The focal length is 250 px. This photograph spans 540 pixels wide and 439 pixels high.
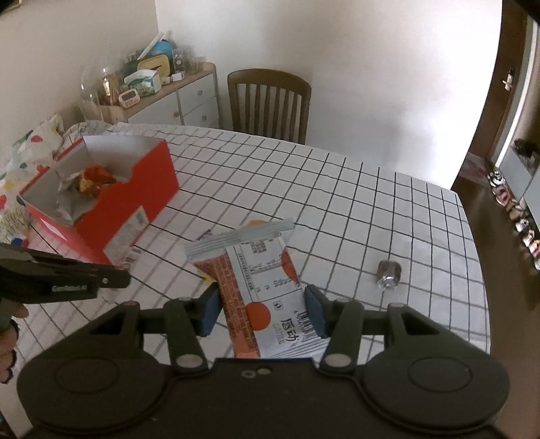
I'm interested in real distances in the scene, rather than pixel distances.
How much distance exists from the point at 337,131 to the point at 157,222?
0.951m

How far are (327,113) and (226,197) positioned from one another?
828mm

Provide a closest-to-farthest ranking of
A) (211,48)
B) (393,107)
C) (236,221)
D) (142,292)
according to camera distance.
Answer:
(142,292) < (236,221) < (393,107) < (211,48)

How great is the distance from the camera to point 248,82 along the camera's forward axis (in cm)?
99.5

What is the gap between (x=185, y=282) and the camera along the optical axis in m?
0.307

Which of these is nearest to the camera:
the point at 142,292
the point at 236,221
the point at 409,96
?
the point at 142,292

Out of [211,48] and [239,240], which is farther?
[211,48]

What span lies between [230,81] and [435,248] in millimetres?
1083

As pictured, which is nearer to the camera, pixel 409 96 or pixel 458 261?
pixel 458 261

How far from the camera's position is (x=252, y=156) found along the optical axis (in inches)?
19.50

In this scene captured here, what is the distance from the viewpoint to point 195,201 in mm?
410

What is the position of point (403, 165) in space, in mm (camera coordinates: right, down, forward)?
(649, -305, 1024)

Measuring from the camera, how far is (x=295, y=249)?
341mm

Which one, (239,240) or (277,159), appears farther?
(277,159)

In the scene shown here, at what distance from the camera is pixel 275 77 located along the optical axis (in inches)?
36.59

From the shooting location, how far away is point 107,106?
2.110 ft

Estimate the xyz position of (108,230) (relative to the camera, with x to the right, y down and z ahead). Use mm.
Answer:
(-210, -1, 289)

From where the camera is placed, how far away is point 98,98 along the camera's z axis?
59.0cm

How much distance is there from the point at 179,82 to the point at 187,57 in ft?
0.694

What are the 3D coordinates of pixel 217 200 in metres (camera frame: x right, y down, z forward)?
(-0.079, -0.050, 0.409)

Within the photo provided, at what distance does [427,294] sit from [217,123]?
47.62 inches

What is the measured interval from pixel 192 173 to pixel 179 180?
0.098ft

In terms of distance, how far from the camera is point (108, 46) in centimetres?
71.2
